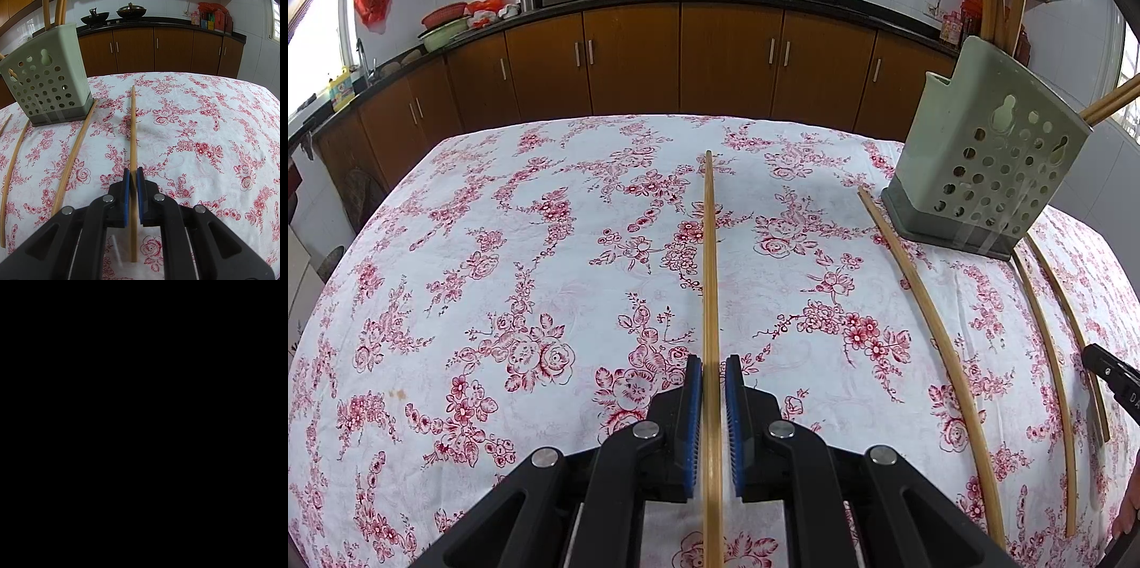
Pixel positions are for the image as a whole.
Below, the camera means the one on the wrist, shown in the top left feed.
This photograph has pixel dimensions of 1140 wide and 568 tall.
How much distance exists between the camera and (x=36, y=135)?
0.572 ft

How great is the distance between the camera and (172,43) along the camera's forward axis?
1027 mm

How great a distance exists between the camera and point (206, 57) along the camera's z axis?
1.128 metres

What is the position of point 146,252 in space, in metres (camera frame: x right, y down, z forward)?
(0.007, 0.095, 0.082)

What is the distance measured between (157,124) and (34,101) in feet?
0.639

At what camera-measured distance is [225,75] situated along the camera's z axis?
4.261ft

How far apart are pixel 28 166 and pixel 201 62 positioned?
1.624 metres

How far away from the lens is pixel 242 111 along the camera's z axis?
20.1cm

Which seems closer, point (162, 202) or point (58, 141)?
point (162, 202)

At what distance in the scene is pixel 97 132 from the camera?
17.3 cm

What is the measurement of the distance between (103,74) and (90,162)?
133.7 centimetres

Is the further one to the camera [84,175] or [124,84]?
[124,84]

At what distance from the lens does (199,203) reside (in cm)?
10.8

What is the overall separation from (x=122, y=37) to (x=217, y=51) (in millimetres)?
1047

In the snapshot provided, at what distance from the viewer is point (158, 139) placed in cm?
16.2

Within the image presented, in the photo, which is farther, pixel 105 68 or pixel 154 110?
pixel 105 68

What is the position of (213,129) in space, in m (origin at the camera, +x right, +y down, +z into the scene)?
(0.106, -0.016, 0.171)
